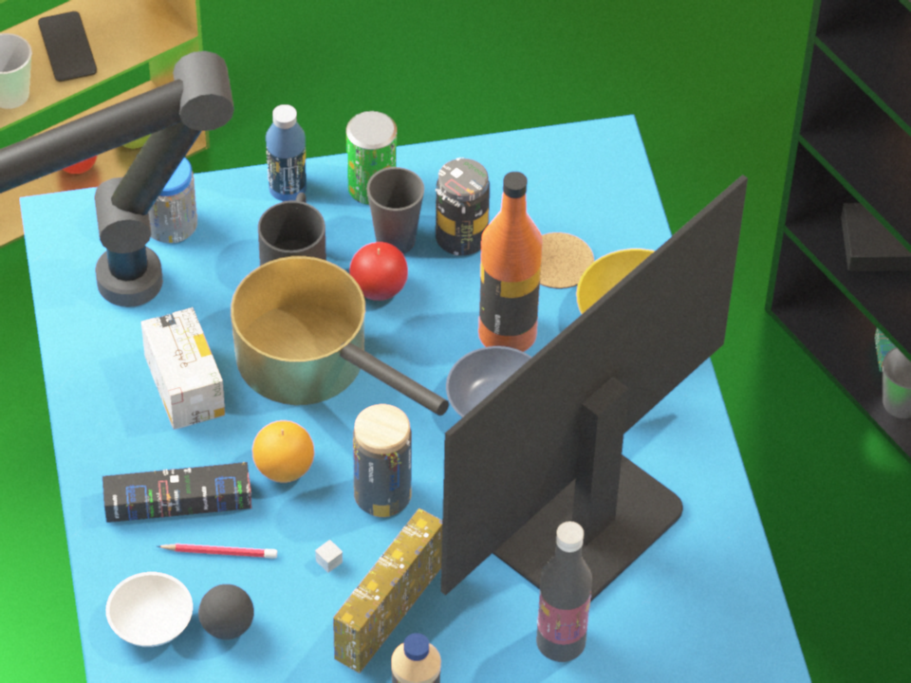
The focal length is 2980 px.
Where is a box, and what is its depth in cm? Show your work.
Position in the image: (183, 368)
Edges: (163, 316), (203, 421)
Size in the image = √((203 − 163)² + (421 − 316)²) = 112 px
True size ≈ 14.3 cm
Distance = focal length × true size / size in the image = 2980 × 14.3 / 112 = 380.5 cm
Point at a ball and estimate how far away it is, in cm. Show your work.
Position in the image: (226, 611)
Edges: (198, 611), (253, 611)
Size in the image = 253 − 198 = 55 px
True size ≈ 6.5 cm
Distance = focal length × true size / size in the image = 2980 × 6.5 / 55 = 352.2 cm
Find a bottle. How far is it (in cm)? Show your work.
Position in the image: (416, 661)
Edges: (392, 658), (439, 658)
Size in the image = 439 − 392 = 47 px
True size ≈ 5.5 cm
Distance = focal length × true size / size in the image = 2980 × 5.5 / 47 = 348.7 cm
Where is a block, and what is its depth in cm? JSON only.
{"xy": [328, 556], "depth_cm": 361.7}
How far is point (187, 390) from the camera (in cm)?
370.5
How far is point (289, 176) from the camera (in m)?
3.954
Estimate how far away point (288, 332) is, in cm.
385.2
